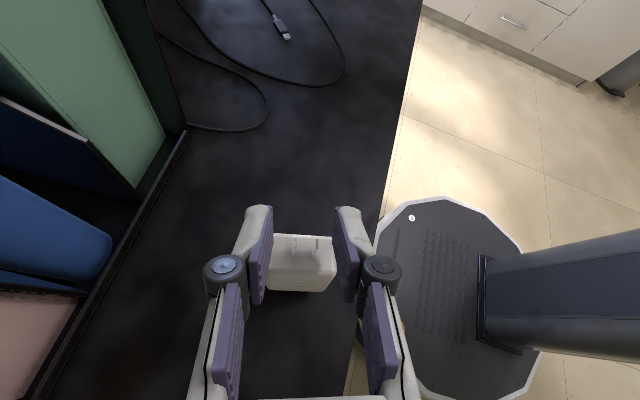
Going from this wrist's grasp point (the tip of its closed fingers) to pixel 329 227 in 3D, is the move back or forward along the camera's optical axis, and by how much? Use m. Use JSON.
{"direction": "forward", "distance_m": 0.104}

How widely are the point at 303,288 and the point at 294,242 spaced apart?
2.08 inches

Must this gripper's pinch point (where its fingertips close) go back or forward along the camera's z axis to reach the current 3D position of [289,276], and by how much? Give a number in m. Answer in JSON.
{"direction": "forward", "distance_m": 0.030}

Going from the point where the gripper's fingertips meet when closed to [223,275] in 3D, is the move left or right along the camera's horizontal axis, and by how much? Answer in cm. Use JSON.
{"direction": "left", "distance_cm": 2.5}

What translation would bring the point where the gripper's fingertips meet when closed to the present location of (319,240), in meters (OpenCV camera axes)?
(0.008, 0.006, 0.040)

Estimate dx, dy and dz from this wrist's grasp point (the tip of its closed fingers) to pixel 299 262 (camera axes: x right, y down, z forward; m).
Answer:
(-0.004, 0.018, 0.030)

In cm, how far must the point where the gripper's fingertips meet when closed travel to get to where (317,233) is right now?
10.0

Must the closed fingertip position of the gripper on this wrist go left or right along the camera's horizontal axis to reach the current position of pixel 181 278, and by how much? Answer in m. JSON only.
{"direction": "left", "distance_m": 0.093}

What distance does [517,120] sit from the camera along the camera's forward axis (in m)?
1.497

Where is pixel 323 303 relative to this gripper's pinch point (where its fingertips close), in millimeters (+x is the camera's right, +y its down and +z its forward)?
(11, 62, 79)

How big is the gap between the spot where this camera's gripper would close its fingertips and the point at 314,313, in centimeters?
10.1

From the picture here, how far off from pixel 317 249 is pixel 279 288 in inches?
2.20

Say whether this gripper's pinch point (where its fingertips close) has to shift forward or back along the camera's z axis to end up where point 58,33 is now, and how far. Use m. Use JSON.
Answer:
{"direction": "back", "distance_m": 0.020}

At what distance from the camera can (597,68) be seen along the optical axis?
5.338 ft

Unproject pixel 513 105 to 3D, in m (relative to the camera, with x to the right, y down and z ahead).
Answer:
(1.109, -0.542, 1.541)

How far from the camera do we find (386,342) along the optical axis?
7.5 centimetres

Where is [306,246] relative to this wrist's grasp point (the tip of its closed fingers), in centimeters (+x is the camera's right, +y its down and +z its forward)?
(0.0, 0.9, 3.6)

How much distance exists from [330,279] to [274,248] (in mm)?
41

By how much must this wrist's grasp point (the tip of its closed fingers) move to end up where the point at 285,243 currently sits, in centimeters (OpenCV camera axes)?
(-1.4, 0.7, 3.5)

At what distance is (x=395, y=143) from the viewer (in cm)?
122.4
